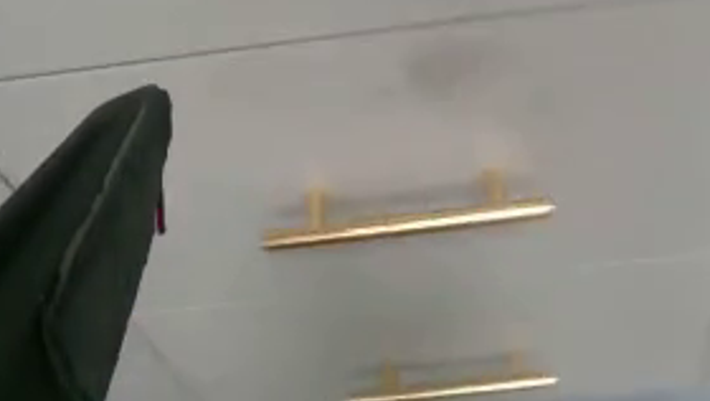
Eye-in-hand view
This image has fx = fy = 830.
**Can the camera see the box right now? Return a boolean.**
false

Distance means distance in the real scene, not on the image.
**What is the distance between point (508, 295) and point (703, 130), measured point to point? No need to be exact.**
~17 cm

